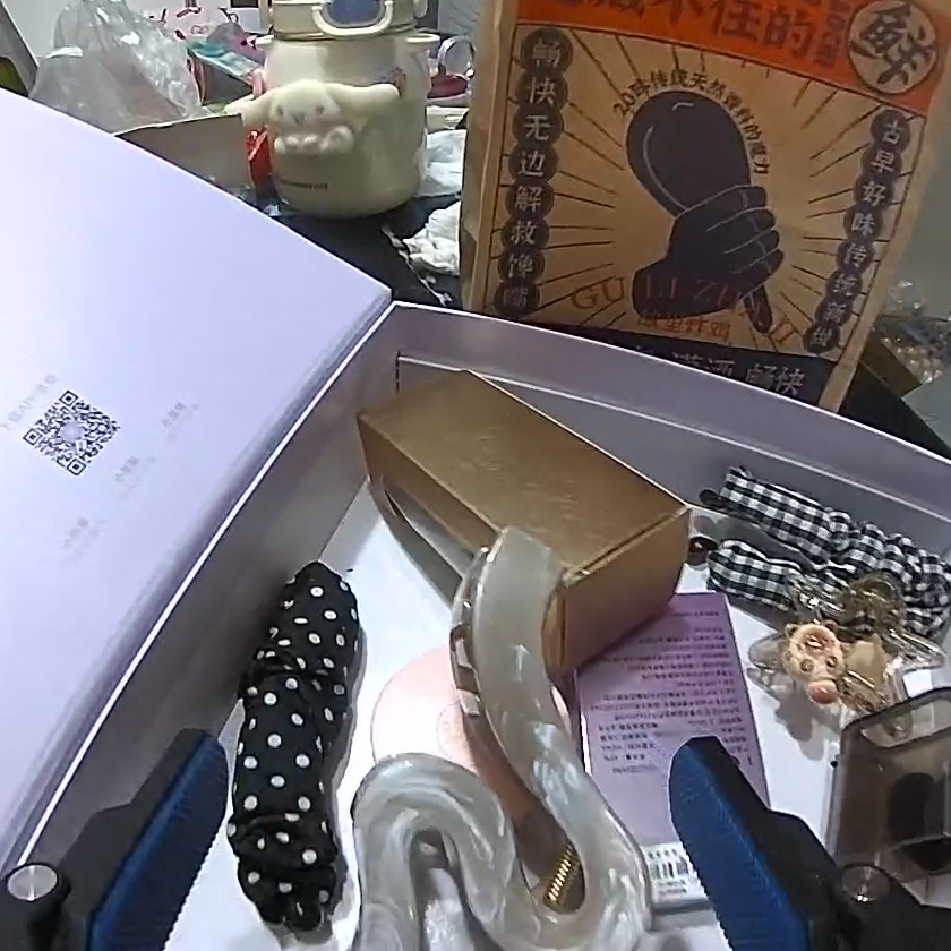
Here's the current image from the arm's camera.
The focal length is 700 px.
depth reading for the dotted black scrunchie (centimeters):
17
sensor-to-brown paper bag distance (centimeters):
14
